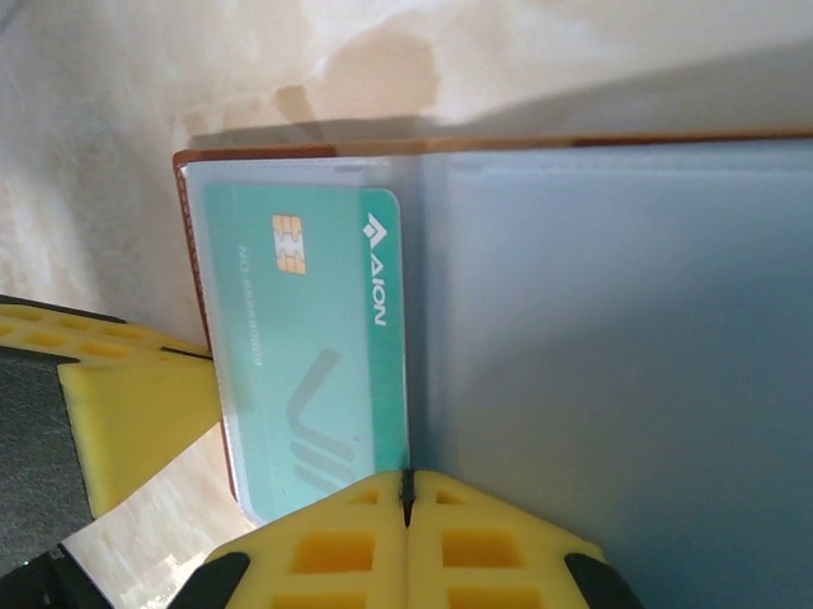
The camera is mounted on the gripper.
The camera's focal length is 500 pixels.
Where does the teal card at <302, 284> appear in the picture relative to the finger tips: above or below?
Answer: The teal card at <302, 284> appears above the finger tips in the picture.
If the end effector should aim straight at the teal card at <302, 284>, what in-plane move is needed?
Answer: 0.8 inches left and 1.3 inches up in the gripper frame.
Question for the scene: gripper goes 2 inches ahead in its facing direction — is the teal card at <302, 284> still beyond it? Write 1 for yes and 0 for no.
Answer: 0
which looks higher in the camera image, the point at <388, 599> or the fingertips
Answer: The fingertips are higher in the camera image.
